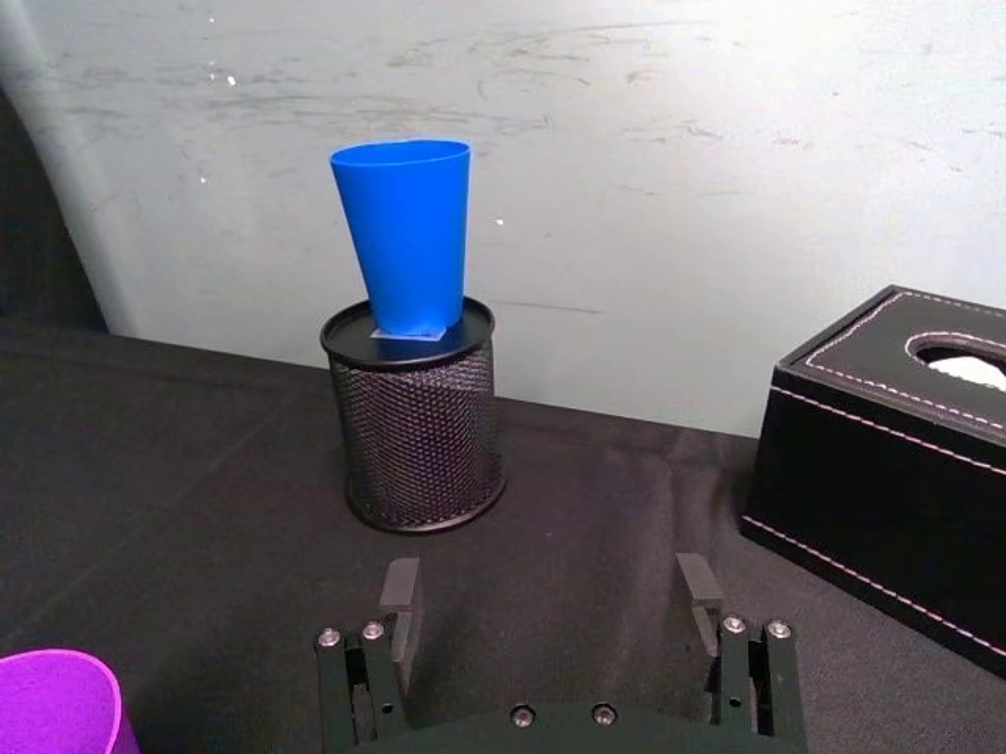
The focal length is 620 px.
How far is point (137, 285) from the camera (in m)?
0.930
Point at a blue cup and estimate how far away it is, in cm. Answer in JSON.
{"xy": [403, 189], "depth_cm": 25.6}
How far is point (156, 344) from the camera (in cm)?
52.3
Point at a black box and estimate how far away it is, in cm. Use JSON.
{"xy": [877, 490], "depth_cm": 24.2}
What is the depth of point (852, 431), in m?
0.240
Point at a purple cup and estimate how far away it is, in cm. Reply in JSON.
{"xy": [60, 699], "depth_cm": 16.8}
